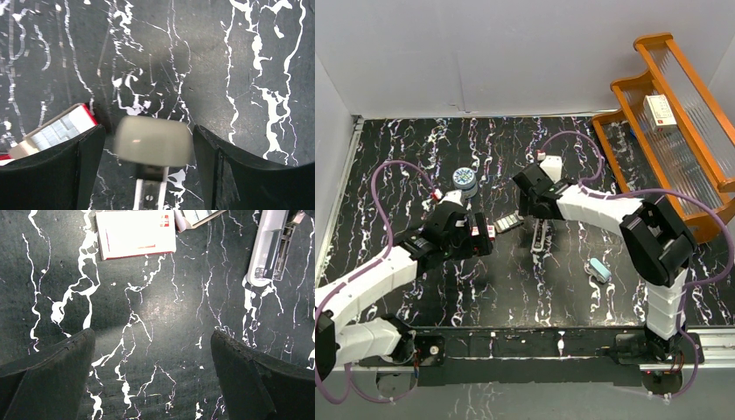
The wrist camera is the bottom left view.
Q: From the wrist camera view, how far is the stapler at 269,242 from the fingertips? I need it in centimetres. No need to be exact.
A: Around 17cm.
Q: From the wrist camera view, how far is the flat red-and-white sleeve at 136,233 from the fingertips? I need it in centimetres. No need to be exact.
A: Around 9cm.
